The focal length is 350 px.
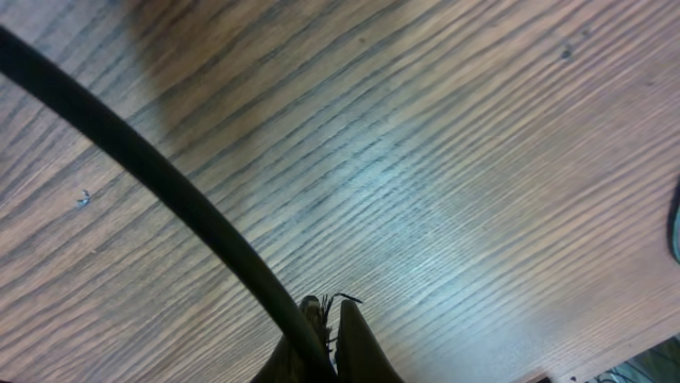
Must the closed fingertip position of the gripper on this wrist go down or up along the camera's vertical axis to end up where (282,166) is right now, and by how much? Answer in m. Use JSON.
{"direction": "up", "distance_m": 0.044}

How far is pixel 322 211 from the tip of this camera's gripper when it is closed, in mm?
58

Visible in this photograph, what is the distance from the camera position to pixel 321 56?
112 millimetres

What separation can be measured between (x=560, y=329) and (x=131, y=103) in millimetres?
307

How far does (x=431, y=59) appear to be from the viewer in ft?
0.396

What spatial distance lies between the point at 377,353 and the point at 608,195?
0.608ft

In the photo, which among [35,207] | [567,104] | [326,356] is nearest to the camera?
[326,356]

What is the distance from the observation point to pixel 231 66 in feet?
0.353

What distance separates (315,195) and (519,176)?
0.097 m

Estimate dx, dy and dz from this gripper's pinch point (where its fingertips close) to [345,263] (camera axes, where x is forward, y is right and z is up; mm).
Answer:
(72, 5, -1)

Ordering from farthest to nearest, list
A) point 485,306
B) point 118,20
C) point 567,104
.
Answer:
point 485,306
point 567,104
point 118,20

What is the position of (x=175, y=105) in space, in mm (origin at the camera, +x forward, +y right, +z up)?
(110, -52, 27)

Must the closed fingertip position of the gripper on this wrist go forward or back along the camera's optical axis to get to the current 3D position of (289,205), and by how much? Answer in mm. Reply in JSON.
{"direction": "forward", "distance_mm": 46}

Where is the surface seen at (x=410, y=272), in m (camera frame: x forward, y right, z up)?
(0.182, 0.039, -0.044)

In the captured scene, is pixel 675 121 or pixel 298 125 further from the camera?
pixel 675 121

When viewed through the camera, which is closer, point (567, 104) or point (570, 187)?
point (567, 104)

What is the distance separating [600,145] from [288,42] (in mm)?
153

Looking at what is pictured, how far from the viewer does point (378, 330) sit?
20.4cm

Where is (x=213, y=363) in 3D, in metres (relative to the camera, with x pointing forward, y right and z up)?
(0.187, -0.068, -0.095)

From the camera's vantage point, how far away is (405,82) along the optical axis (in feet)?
0.404

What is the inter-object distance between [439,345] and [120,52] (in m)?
0.235

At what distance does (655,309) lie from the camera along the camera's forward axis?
0.902 ft

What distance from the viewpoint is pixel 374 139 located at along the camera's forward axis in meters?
0.133

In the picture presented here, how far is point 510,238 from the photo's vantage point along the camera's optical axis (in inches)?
7.28

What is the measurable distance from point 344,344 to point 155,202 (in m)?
0.095

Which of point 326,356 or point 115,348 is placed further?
point 115,348

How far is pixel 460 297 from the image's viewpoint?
8.06 inches
